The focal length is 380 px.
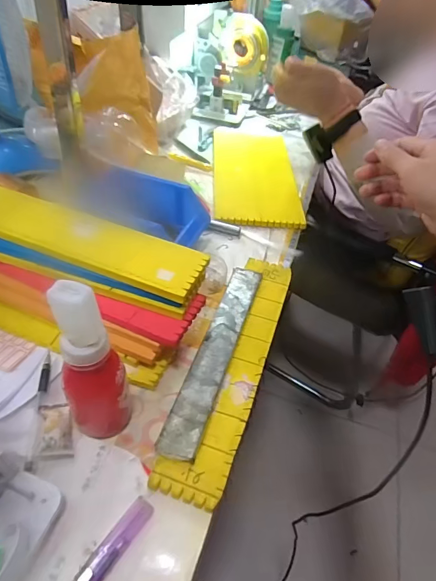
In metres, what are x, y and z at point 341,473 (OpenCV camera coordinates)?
(0.357, 0.529, 1.108)

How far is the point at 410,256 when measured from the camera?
32.53 inches

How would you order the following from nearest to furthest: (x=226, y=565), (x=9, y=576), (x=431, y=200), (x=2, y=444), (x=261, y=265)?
(x=9, y=576) < (x=2, y=444) < (x=431, y=200) < (x=261, y=265) < (x=226, y=565)

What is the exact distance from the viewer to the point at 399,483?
1038 mm

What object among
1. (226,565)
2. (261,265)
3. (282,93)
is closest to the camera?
(261,265)

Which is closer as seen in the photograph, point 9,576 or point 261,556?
point 9,576

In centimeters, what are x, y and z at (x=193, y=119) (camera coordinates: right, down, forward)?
(-6.5, -45.7, 102.2)

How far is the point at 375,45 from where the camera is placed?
894mm

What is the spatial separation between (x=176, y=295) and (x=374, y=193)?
1.017 feet

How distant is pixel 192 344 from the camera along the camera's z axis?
48.4 centimetres

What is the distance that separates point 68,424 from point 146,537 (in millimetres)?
135

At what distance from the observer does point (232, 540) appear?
3.491ft

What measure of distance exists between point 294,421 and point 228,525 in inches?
14.07

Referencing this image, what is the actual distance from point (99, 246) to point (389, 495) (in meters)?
1.028

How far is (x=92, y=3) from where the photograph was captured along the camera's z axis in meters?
0.797

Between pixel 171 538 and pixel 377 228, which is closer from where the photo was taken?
pixel 171 538

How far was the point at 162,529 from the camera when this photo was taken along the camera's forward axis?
0.344 m

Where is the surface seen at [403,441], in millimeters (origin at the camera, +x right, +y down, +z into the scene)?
(516, 420, 1067)

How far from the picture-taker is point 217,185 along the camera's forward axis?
29.28 inches

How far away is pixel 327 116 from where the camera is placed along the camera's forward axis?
67.2 centimetres

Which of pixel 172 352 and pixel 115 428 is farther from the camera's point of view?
pixel 172 352

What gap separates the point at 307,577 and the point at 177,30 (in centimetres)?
134.7

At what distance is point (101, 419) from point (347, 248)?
2.353 ft
